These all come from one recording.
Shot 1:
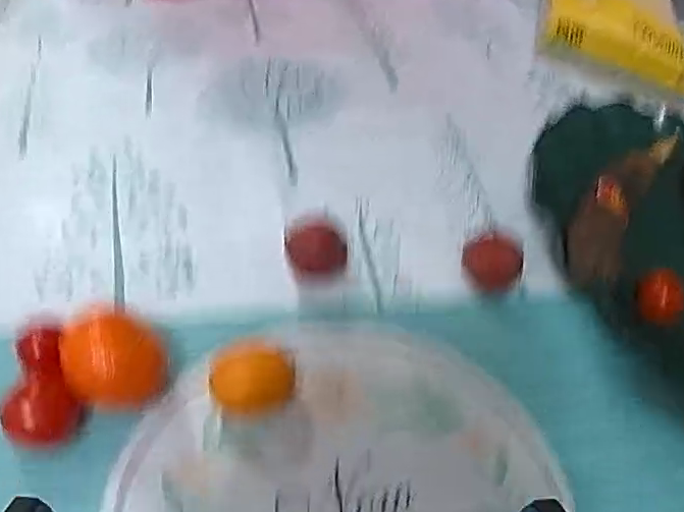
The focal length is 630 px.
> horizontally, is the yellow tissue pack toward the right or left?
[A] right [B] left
[A] right
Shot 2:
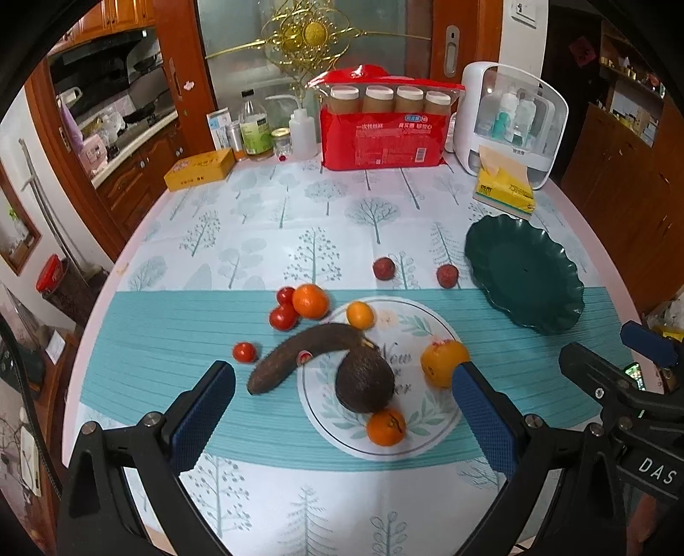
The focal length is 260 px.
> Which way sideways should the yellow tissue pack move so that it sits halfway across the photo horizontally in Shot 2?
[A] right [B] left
[B] left
